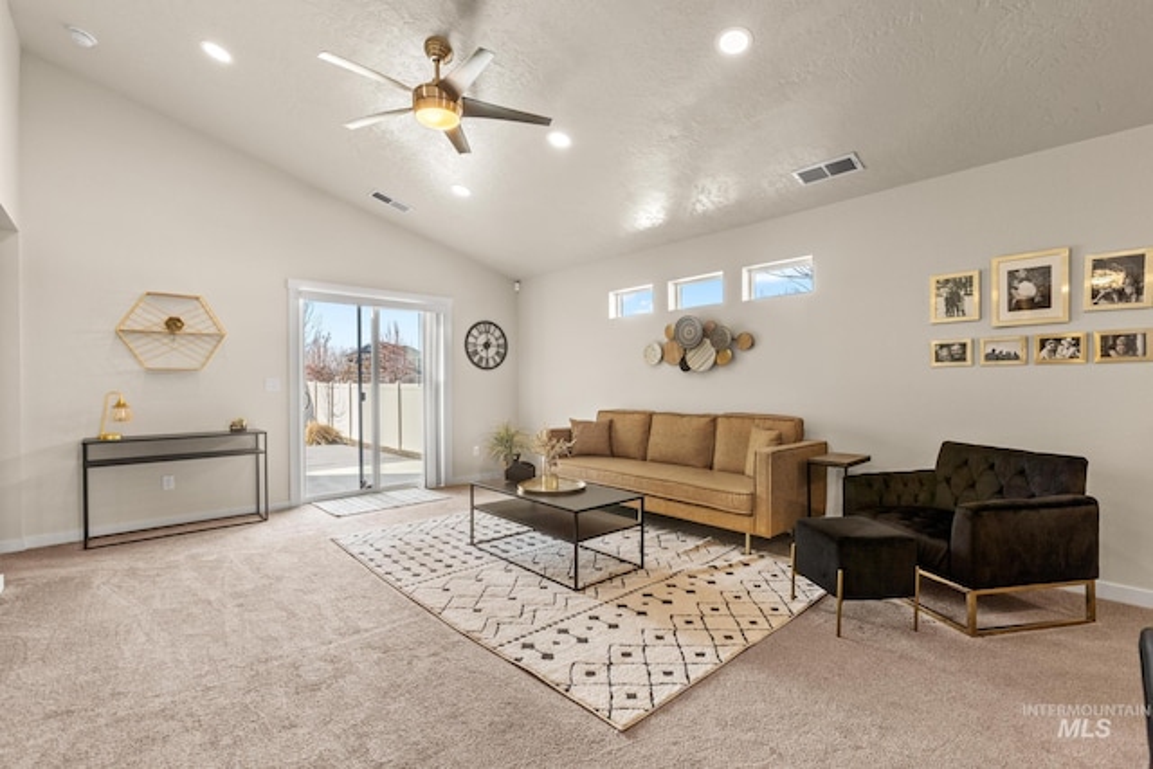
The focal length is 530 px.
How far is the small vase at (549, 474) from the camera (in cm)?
393.6
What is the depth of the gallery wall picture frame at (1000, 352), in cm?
351.0
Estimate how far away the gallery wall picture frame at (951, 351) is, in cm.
372.3
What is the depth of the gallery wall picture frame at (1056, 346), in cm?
329.5
